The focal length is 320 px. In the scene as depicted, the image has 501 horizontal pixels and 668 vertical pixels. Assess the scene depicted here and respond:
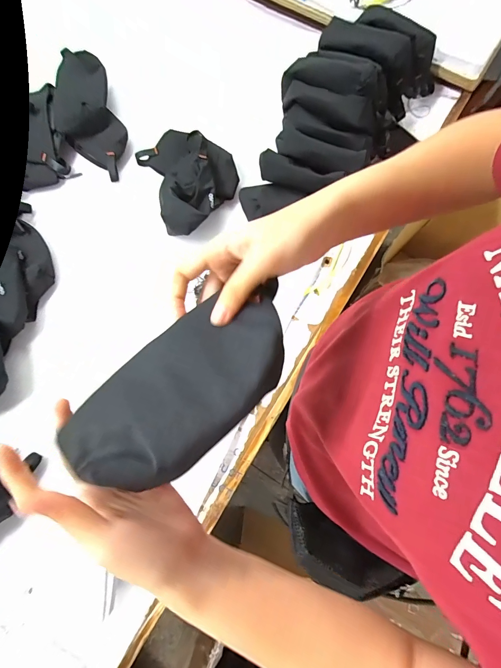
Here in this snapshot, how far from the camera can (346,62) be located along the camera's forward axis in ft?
1.813

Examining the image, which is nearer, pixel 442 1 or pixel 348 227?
pixel 348 227

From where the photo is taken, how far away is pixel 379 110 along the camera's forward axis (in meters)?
0.589

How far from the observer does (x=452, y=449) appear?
17.3 cm

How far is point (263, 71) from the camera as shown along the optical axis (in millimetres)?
874

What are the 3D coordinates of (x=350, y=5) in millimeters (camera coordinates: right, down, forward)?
(203, -668, 655)

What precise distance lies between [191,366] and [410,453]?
0.149 m

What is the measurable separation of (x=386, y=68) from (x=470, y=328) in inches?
23.95

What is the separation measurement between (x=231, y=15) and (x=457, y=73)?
54.5 cm

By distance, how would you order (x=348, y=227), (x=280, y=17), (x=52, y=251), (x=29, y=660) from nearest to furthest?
(x=348, y=227), (x=29, y=660), (x=52, y=251), (x=280, y=17)

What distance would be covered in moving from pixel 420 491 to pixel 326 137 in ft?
1.911

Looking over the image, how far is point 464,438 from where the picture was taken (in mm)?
169

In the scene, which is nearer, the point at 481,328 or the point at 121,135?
the point at 481,328

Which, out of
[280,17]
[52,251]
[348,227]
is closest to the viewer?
[348,227]

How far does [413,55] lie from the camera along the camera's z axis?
1.905 ft

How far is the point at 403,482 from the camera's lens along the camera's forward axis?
0.192 meters

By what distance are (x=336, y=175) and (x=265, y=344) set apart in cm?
48.5

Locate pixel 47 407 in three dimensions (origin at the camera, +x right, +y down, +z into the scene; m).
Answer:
(-0.376, 0.136, 0.597)

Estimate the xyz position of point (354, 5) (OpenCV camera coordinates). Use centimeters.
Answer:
(21.1, -66.8, 65.5)

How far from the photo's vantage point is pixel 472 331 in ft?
0.601

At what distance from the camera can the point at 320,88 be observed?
56.9 centimetres

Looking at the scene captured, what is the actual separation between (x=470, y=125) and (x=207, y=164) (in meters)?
0.429
